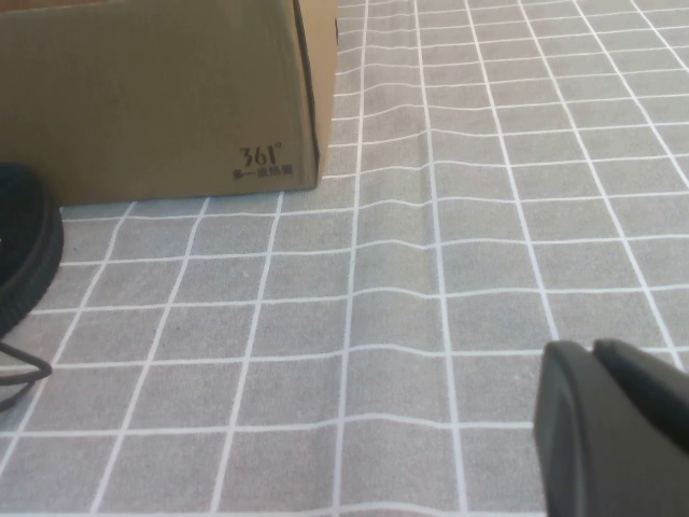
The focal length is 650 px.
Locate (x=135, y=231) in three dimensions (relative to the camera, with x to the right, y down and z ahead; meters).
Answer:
(-0.122, -0.022, 0.397)

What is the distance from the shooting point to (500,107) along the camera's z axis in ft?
1.538

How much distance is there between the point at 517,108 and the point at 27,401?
14.32 inches

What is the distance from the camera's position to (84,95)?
372 mm

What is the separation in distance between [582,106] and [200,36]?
0.271m

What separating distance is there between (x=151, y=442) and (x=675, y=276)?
261mm

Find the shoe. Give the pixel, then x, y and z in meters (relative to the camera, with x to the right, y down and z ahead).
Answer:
[22,253], at (-0.173, -0.007, 0.360)

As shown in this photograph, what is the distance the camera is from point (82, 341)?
1.075 ft

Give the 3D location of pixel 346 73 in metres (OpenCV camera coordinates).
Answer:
(0.009, -0.158, 0.534)

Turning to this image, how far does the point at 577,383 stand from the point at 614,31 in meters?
0.536

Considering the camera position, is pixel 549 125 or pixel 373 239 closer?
pixel 373 239

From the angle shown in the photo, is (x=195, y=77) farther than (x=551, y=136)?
No

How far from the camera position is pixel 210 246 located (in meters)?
0.378

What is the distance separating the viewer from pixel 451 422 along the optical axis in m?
0.270

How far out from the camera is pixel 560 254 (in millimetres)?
344

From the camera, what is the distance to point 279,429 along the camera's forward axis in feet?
0.901

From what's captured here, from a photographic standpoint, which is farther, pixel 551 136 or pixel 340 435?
pixel 551 136

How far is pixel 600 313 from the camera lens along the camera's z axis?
310mm
